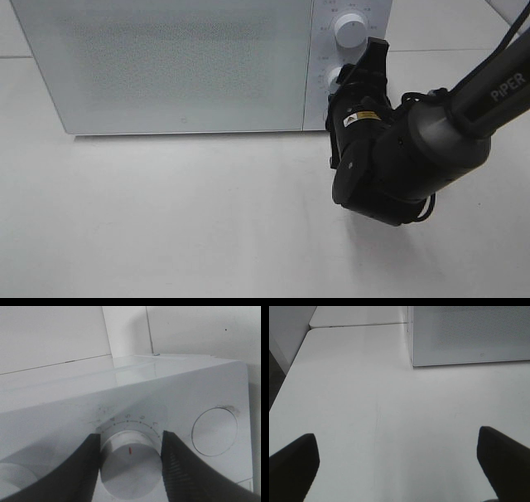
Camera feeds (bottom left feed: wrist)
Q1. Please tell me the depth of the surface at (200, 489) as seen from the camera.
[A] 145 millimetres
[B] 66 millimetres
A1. B

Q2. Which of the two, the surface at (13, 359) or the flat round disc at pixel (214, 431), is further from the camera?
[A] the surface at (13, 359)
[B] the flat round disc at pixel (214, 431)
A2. A

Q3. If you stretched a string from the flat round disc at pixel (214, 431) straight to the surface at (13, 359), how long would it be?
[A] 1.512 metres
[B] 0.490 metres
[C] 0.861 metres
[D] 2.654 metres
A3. C

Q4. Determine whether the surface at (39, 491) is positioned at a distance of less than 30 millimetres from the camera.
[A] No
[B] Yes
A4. A

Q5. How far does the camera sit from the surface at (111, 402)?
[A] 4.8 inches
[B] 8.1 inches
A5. A

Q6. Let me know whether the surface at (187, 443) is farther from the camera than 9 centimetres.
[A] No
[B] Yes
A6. B

